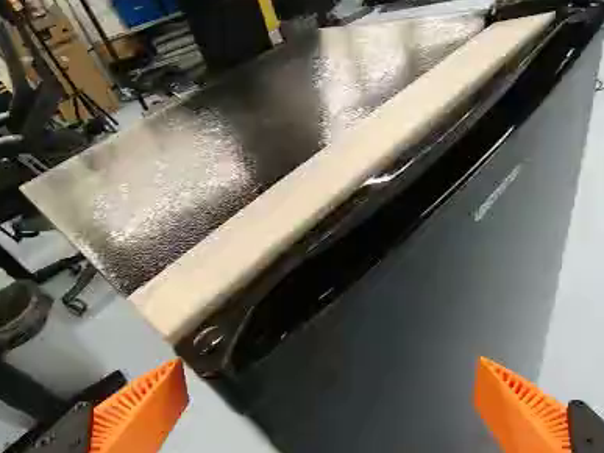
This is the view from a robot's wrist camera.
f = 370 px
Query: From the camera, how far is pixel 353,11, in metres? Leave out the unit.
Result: 5.155
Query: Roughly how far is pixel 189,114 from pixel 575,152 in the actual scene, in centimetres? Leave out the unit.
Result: 41.1
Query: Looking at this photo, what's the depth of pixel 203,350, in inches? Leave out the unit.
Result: 6.2
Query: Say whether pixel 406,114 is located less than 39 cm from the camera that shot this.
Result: yes
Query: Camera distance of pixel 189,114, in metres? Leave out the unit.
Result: 0.428
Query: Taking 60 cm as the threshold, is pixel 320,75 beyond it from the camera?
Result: no
